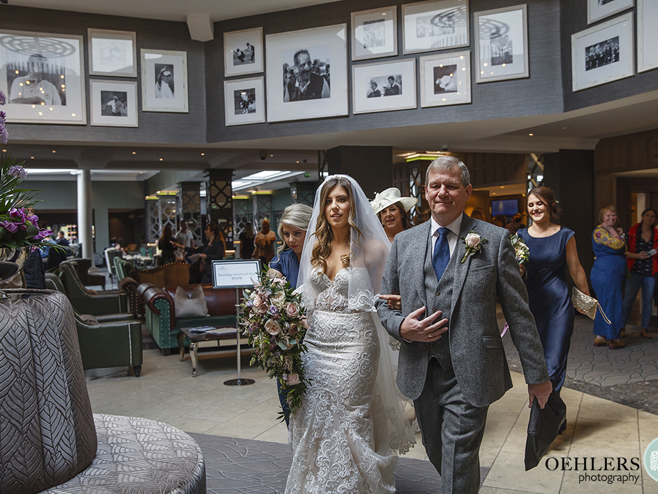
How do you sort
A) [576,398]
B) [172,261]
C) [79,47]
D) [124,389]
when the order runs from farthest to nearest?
[172,261], [79,47], [124,389], [576,398]

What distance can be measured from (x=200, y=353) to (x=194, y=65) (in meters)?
4.77

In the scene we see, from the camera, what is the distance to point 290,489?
315cm

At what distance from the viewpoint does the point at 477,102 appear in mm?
8134

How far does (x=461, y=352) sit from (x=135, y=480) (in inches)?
54.3

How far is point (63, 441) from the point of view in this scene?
1.94 metres

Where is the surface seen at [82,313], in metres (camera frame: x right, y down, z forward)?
(-3.99, 1.08, 9.10)

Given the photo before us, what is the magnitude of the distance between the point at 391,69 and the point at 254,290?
6.17 meters

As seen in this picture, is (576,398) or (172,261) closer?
(576,398)

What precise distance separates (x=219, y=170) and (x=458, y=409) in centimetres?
1471

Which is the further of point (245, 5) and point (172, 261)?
point (172, 261)

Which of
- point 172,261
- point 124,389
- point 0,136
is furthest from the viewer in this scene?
point 172,261

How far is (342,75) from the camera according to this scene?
875 centimetres

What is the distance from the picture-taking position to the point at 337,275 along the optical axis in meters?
3.23

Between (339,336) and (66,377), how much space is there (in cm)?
154

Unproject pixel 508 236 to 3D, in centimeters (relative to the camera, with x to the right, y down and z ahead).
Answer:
(80, -4, 247)

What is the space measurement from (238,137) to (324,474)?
7171mm

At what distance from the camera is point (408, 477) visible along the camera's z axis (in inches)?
147

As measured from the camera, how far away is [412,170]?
14253 mm

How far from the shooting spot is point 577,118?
915 centimetres

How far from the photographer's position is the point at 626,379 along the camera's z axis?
5.96 metres

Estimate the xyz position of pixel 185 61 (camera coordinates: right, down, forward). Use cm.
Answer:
(-239, -308, 933)
